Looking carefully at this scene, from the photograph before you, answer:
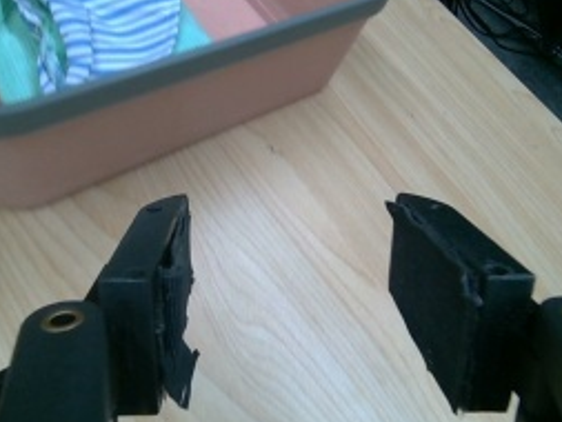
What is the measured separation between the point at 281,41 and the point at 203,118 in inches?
2.48

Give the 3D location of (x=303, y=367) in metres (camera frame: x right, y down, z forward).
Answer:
(0.011, 0.079, 0.249)

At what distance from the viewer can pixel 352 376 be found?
0.834 feet

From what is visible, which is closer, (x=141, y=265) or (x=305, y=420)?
(x=141, y=265)

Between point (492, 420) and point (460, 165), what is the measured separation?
0.554ft

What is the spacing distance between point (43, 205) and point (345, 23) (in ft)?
0.63

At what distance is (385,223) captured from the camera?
30.8 centimetres

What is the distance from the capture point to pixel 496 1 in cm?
177.1

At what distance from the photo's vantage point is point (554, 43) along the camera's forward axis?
4.910 ft

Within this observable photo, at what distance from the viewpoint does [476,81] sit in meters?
0.41

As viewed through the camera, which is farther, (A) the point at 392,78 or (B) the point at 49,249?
(A) the point at 392,78

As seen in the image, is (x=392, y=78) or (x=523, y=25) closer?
(x=392, y=78)

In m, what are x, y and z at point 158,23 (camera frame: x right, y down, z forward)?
(-0.076, -0.117, 0.292)

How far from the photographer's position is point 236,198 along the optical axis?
0.29m

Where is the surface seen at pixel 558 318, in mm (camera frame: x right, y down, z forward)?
(37, 14, 67)

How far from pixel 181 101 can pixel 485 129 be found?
0.816ft

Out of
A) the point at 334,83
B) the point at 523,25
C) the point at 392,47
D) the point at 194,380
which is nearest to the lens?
the point at 194,380

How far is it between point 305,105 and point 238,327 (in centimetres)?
16.5

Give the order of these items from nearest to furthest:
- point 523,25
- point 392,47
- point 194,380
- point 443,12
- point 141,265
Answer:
point 141,265, point 194,380, point 392,47, point 443,12, point 523,25

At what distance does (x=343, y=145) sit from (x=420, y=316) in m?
0.25

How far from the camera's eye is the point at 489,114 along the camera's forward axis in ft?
1.28

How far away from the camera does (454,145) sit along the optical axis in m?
0.36

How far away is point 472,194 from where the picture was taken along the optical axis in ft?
1.12
